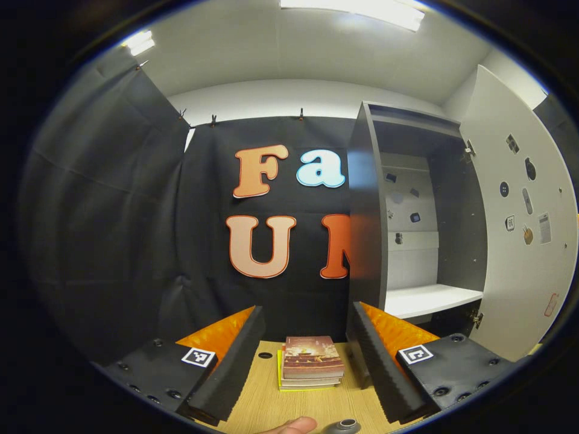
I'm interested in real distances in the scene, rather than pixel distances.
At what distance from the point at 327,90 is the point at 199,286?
246.6cm

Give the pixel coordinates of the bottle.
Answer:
(346, 425)

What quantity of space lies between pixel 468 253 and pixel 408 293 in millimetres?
252

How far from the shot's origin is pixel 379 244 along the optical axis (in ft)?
1.247

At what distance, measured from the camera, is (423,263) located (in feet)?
1.875

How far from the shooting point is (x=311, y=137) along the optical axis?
91.2cm

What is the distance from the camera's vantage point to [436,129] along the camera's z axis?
41.8cm

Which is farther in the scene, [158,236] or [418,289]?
[158,236]

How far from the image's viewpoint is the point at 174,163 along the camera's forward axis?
873 mm

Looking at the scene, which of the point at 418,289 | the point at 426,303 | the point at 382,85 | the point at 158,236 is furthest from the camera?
the point at 382,85

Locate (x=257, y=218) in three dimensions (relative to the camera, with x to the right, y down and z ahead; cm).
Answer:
(-14.1, 0.7, 82.8)

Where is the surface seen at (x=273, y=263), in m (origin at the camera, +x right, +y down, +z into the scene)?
(-0.068, 0.217, 0.778)

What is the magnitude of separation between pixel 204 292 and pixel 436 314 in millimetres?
1027

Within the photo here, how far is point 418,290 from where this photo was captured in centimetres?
49.5

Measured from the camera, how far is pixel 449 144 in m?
0.468

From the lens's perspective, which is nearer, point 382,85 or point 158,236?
point 158,236

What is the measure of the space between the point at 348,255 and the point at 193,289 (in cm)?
73.2

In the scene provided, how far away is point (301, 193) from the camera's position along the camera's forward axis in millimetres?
826
